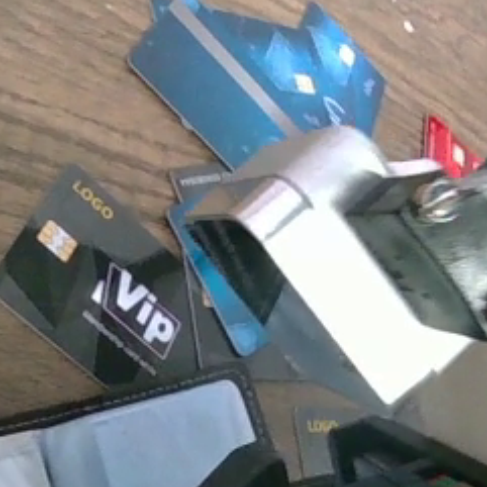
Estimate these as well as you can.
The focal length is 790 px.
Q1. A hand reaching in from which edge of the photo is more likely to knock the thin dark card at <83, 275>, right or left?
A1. left

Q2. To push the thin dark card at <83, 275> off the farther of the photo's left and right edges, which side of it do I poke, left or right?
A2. left

